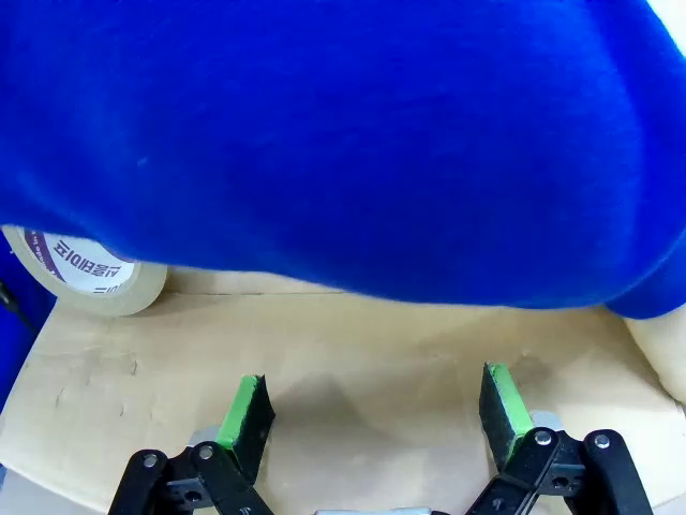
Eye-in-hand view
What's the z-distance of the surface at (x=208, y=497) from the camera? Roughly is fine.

4 in

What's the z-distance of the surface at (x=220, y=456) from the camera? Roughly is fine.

4 in

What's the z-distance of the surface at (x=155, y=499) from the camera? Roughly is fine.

3 in

